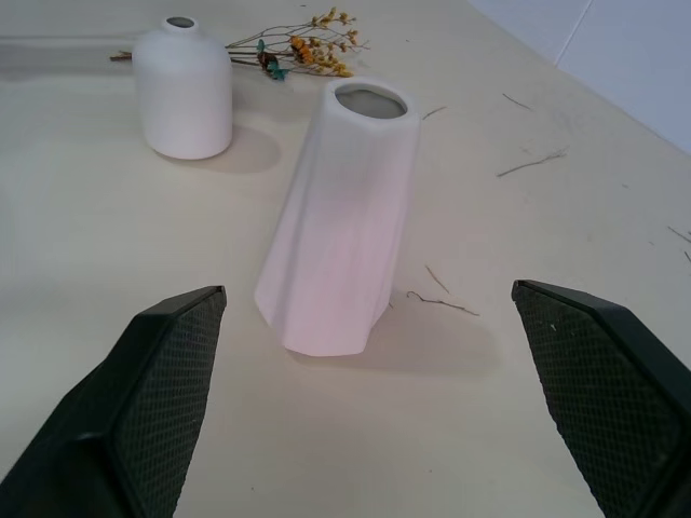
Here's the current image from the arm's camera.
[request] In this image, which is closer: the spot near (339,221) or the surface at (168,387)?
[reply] The surface at (168,387).
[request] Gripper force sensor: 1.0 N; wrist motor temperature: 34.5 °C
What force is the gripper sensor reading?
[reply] 1.0 N
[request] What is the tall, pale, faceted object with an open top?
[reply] A vase
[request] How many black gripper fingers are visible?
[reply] There are two black gripper fingers.
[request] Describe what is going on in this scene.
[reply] A gripper with two dark, textured fingers is positioned over a pale tabletop, with a white faceted vessel between the fingers. Behind it are a smaller rounded white vessel and a bunch of dried flowers in yellow and orange. A few small bits of twig are scattered across the surface.
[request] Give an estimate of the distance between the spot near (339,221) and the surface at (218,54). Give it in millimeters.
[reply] 193 mm.
